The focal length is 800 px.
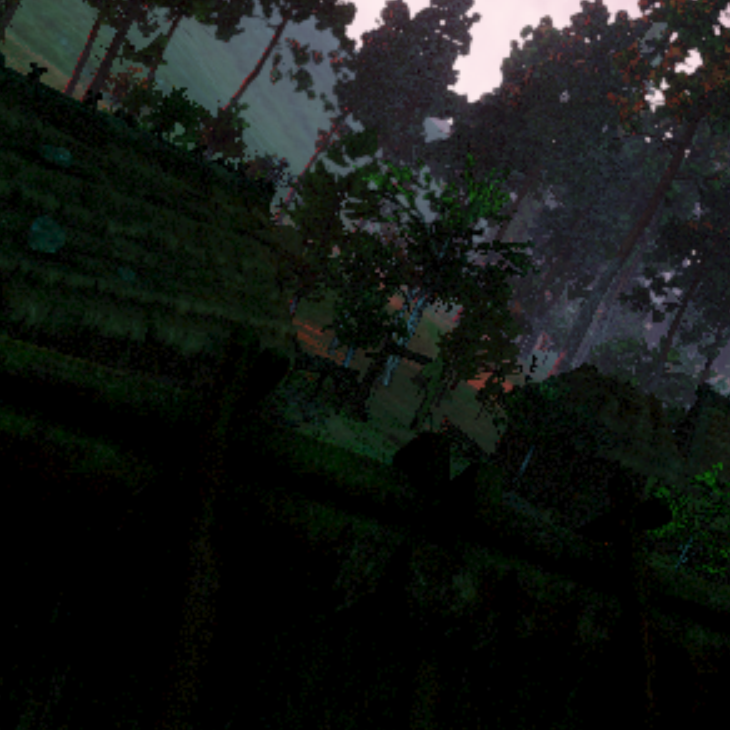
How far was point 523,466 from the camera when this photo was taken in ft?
119

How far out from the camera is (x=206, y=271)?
23479mm

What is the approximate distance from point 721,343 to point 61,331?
67.7 metres

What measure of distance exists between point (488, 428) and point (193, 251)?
3150 centimetres

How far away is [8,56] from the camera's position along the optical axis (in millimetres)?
64893

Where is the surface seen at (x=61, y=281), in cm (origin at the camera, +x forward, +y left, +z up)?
(1907, 681, 203)

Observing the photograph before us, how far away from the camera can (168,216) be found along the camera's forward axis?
22794mm

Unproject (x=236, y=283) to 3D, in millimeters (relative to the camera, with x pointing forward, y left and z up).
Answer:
(24479, 3781, 2555)

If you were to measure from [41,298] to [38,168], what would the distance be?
328 cm

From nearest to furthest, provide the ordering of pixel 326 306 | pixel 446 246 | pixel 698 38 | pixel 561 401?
pixel 561 401 → pixel 446 246 → pixel 326 306 → pixel 698 38

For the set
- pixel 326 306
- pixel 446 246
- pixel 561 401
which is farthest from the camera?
pixel 326 306

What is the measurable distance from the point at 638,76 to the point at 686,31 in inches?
344

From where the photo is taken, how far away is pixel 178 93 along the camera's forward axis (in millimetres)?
34575

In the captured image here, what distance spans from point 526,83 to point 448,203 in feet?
109

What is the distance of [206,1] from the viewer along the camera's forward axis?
181 feet

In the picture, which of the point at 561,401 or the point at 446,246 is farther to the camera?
the point at 446,246

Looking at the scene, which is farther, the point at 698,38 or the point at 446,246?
the point at 698,38

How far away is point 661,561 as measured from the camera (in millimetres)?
35573

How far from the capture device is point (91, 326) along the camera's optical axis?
19824 mm

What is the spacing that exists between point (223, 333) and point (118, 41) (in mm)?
41978

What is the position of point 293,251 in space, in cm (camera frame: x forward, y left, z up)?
(6012, 519, 872)

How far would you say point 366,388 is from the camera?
38.4 meters
